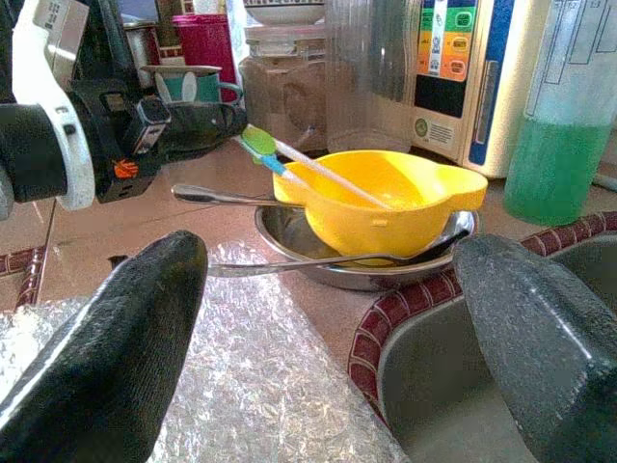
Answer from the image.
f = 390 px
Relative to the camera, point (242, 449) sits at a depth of 0.145 m.
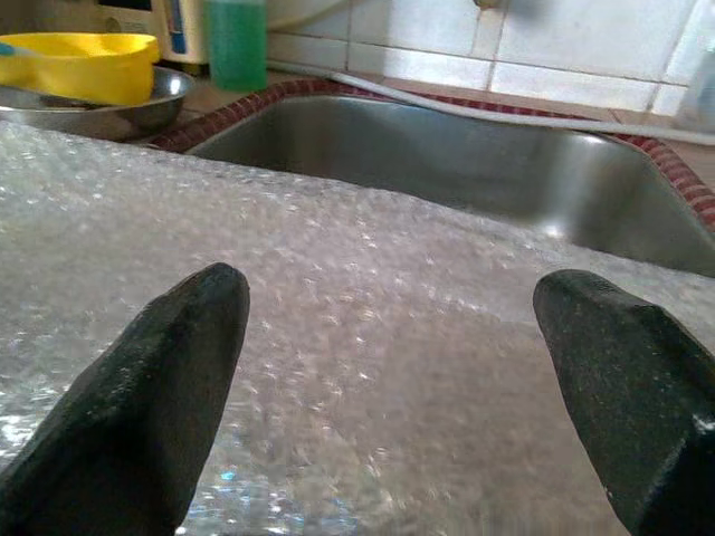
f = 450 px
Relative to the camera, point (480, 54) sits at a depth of 0.565 m.
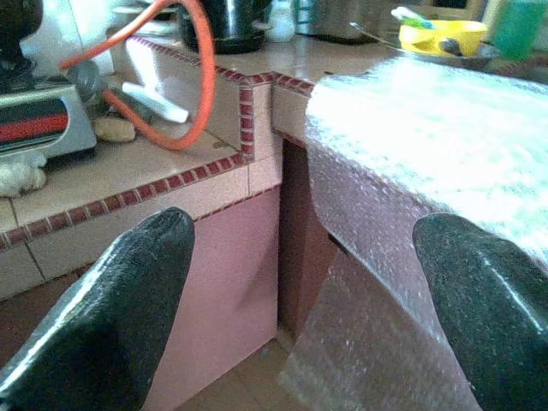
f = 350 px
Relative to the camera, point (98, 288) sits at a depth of 0.062 m.
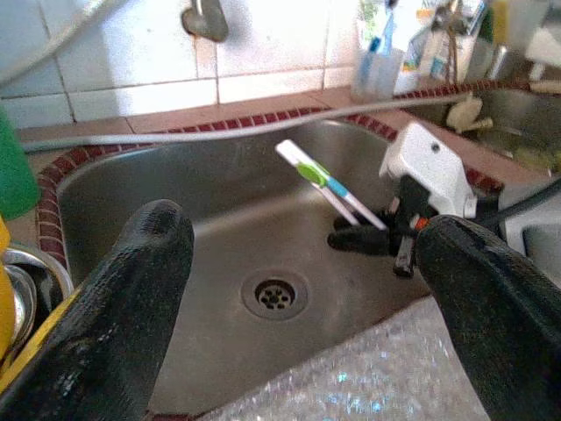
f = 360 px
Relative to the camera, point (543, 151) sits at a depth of 0.691 m.
